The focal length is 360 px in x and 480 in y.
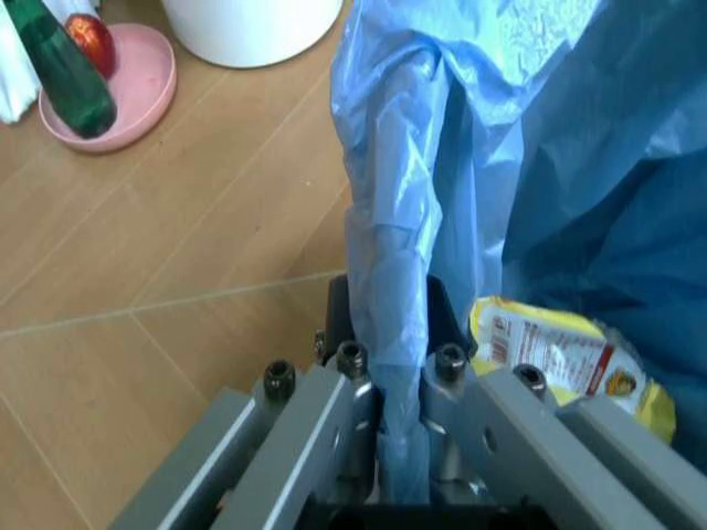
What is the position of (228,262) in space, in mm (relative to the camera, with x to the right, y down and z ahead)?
(-166, -7, 489)

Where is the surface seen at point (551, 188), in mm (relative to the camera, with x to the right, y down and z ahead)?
(110, -33, 192)

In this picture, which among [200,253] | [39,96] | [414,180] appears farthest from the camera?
[39,96]

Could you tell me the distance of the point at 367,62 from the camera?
8.9 centimetres

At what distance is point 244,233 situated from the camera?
0.505 m

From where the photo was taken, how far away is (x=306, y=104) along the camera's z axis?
59.4 centimetres

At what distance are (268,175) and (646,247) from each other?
1.526 feet

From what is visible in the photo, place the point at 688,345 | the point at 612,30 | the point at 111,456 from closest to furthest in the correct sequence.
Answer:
the point at 612,30, the point at 688,345, the point at 111,456

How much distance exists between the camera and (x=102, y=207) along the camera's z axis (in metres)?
0.522

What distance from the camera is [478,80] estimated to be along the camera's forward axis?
8.8 centimetres

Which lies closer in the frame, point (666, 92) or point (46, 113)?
point (666, 92)

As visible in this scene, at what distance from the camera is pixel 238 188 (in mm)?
534

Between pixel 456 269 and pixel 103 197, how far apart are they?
21.73 inches

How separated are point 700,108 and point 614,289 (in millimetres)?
80

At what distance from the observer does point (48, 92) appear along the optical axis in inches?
20.12

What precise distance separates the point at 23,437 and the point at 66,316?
113 mm

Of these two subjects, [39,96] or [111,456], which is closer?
[111,456]

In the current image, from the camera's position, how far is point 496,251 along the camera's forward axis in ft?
0.601

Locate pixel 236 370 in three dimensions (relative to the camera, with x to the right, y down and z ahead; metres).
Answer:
(-0.137, 0.093, 0.437)

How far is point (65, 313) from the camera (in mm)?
464

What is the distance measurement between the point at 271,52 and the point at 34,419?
507 mm

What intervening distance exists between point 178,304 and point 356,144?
43.8 centimetres

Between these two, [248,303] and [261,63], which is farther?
[261,63]
